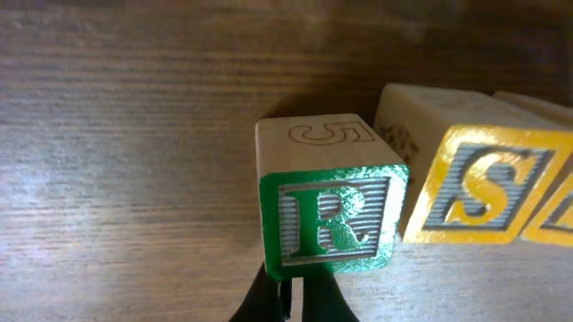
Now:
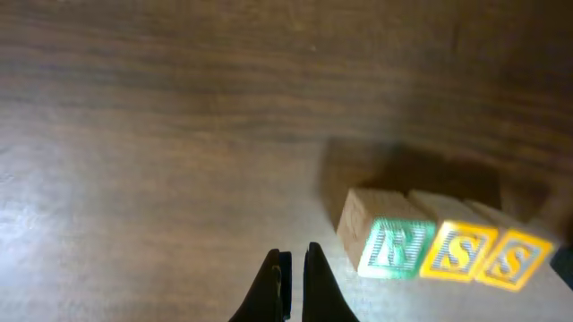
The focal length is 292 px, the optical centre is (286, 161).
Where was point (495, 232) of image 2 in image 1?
[570, 138]
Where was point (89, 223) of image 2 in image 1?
out of view
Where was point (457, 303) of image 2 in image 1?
[489, 267]
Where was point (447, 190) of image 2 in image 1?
[461, 78]
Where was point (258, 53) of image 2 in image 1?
out of view
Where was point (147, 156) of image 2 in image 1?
out of view
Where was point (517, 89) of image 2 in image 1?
out of view
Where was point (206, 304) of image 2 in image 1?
[95, 303]
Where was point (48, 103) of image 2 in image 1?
out of view
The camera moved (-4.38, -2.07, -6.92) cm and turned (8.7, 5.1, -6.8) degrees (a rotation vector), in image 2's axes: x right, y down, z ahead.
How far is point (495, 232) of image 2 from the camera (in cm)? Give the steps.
In image 1: (570, 138)
Lens distortion: small
Without the rotation = (570, 138) rotated by (-8.7, -5.1, 6.8) degrees = (523, 212)
Shift in x = 523 - 495 = 28 px
Pixels from centre = 523 - 286 = 237 px
Depth = (focal length × move right - pixels from centre × move ahead) / shift = (292 × (-4.38) - 237 × (-6.92)) / 28 = (-1278.96 - (-1640.04)) / 28 = 361.08 / 28 = 12.9 cm
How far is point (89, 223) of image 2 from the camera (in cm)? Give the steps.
In image 1: out of view, so can't triangulate
Depth by eye ≈ 13.7 cm
